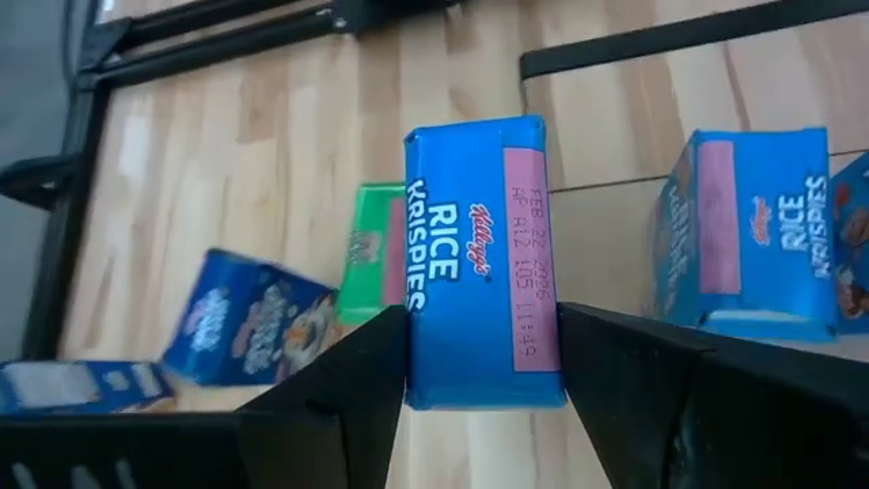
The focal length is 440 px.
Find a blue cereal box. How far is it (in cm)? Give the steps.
Pixel: (478, 262)
Edges: (476, 122), (485, 408)
Size in pixels = sqrt((485 - 476)**2 + (408 - 122)**2) = 286 px
True size ~ 6.9 cm
Distance from the camera = focal length * true size / size in pixels = 440 * 6.9 / 286 = 10.6 cm
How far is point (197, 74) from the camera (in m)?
0.492
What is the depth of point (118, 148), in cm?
49.2
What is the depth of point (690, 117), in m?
0.328
